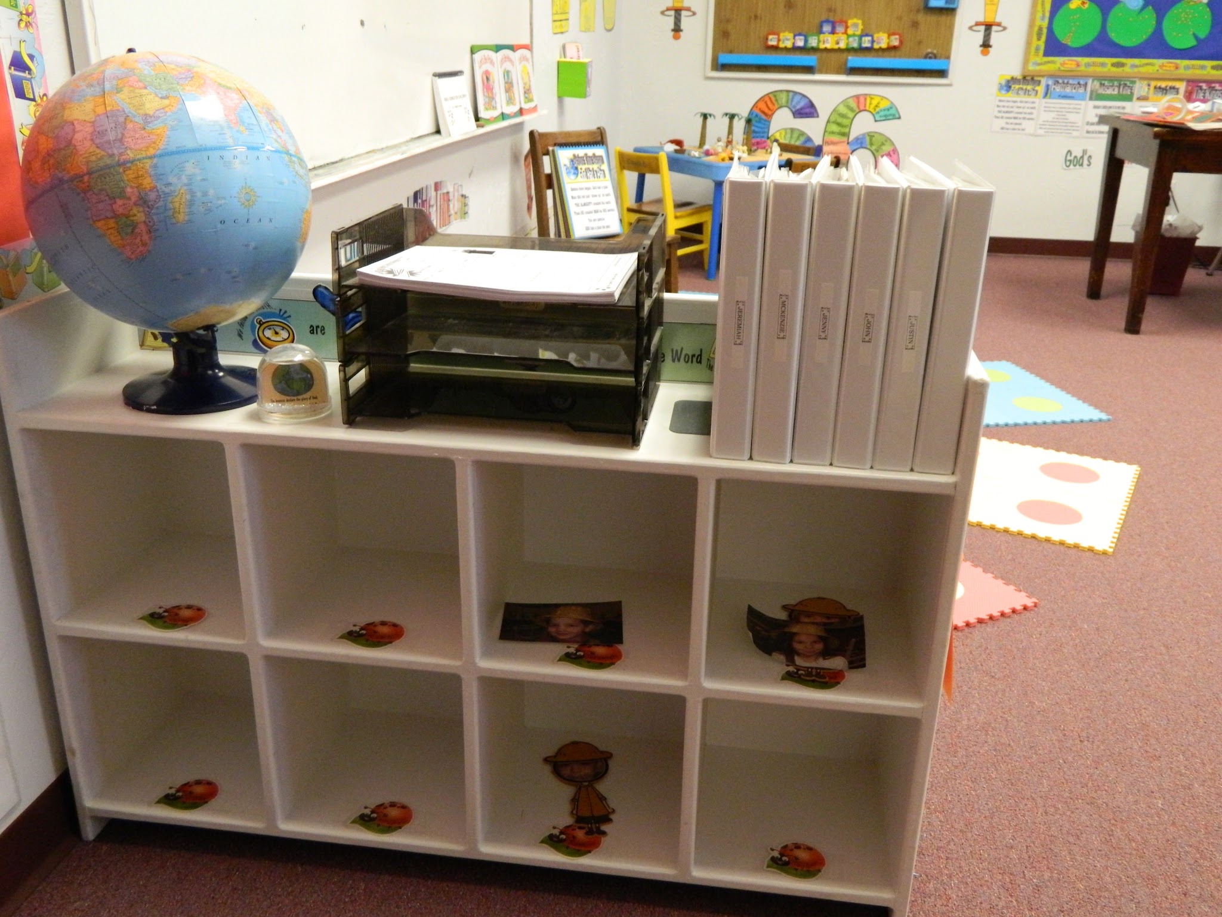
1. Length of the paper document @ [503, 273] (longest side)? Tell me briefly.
Estimated 0.28 meters.
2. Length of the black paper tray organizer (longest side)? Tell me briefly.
Estimated 0.33 meters.
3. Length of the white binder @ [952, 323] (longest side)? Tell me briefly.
Estimated 0.29 meters.
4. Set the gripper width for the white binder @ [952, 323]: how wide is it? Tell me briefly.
Probably around 0.04 meters.
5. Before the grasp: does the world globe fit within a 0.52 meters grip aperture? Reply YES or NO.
YES.
